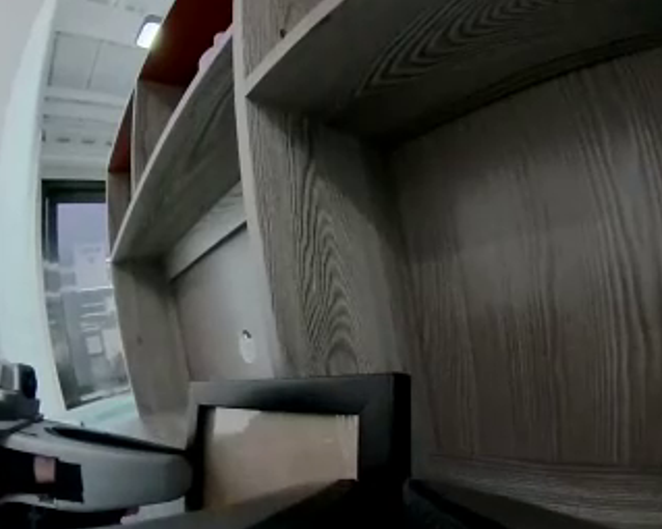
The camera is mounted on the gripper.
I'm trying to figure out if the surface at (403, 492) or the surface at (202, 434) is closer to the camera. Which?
the surface at (403, 492)
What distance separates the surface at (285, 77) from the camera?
6.6 inches
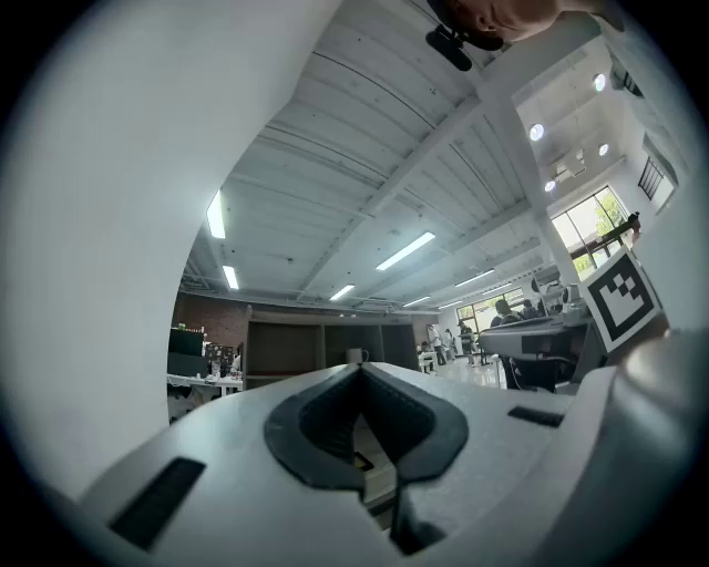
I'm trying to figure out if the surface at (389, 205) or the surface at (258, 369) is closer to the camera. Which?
the surface at (258, 369)
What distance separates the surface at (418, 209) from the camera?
90.6 inches
